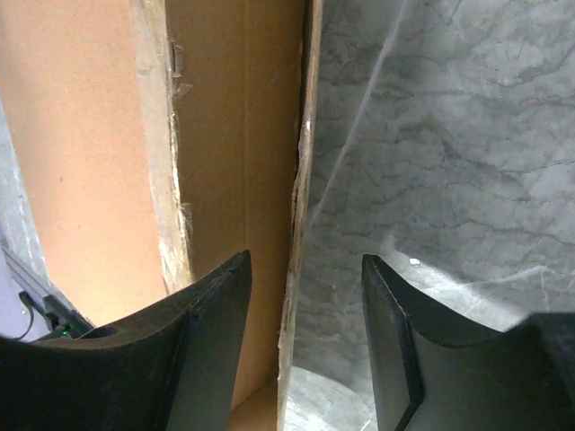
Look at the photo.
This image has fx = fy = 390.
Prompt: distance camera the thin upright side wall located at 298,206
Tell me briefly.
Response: Somewhere near 7.1 inches.

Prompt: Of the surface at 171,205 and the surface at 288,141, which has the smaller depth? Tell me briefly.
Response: the surface at 171,205

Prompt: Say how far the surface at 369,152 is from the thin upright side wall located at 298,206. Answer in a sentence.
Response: I'd say 1.8 inches.

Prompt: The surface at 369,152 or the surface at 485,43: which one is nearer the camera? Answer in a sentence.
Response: The surface at 485,43 is nearer.

